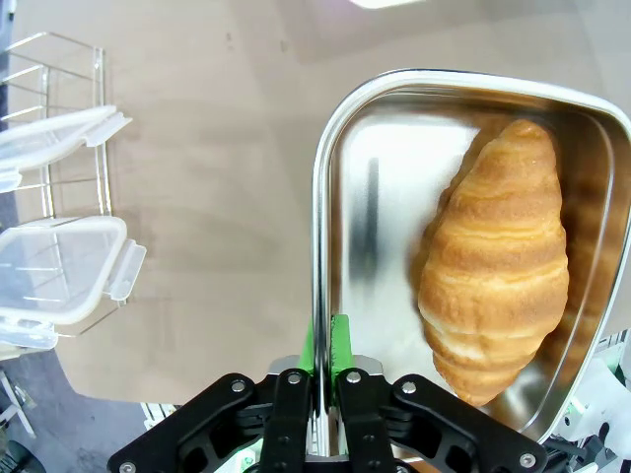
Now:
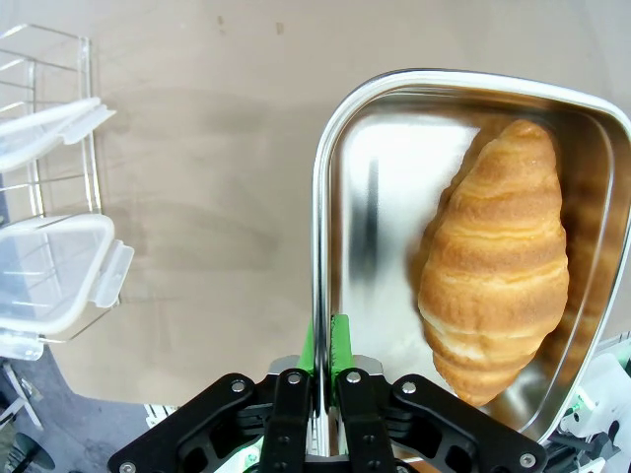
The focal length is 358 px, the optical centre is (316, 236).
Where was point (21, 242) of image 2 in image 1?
[30, 242]
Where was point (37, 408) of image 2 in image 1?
[30, 416]
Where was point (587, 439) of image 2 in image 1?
[579, 443]
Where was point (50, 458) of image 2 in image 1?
[42, 467]
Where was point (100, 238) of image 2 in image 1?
[111, 239]
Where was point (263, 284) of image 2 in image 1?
[264, 285]
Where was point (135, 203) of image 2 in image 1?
[144, 207]
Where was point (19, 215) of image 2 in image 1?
[29, 216]
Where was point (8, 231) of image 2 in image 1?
[20, 229]
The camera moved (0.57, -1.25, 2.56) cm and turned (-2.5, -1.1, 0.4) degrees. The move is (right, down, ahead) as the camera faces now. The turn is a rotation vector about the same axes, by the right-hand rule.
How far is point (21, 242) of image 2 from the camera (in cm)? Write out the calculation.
In image 1: (30, 242)
Lens distortion: too large to triangulate
Estimated depth ~ 29.0 cm
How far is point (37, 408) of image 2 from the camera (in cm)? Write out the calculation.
In image 1: (30, 416)
Lens distortion: too large to triangulate
Estimated depth ~ 148.2 cm
